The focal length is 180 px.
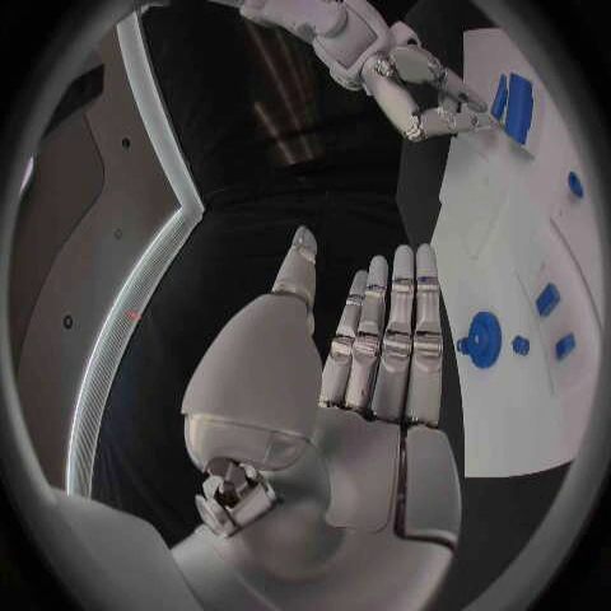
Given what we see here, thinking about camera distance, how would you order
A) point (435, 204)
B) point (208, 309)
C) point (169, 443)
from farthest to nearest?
1. point (208, 309)
2. point (169, 443)
3. point (435, 204)

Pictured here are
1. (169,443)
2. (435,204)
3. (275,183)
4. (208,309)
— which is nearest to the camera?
(435,204)

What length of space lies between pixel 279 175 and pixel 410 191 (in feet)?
3.615

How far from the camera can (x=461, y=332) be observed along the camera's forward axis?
0.221 meters

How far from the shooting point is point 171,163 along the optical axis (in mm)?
1117

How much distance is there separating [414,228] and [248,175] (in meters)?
1.376

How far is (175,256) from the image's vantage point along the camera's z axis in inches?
53.49

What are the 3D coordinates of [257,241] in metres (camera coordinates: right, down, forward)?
(-0.331, -0.348, 1.111)

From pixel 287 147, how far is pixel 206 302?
1047mm

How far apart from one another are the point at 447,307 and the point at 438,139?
0.275 meters

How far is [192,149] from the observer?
1184mm

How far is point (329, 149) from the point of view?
40.49 inches

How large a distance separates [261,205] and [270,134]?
464 millimetres

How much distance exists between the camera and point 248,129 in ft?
3.359

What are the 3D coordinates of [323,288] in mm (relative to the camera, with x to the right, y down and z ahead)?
(83, -67, 835)

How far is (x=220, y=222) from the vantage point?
1.377m

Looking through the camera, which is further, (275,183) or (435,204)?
(275,183)

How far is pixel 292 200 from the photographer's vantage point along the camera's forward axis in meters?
1.235

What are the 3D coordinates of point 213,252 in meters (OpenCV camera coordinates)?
(-0.717, -0.324, 1.192)

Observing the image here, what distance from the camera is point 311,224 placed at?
1.050 metres

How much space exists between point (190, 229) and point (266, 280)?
121.1 centimetres

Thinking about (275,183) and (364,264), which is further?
(275,183)

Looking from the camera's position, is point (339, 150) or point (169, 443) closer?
point (169, 443)
